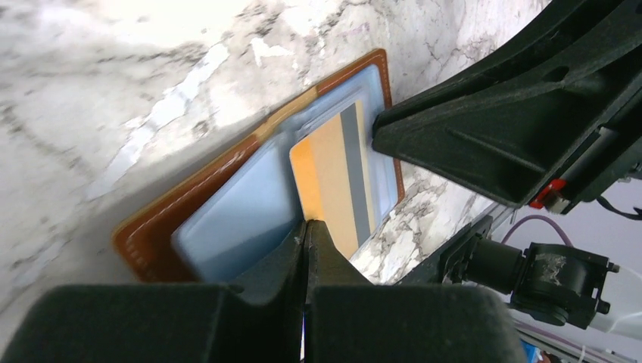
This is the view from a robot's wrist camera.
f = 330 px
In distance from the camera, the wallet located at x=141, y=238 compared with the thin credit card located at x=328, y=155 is closer.
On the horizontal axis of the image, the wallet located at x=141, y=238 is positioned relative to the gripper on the left.
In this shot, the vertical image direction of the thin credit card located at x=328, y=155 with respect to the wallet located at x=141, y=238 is up.
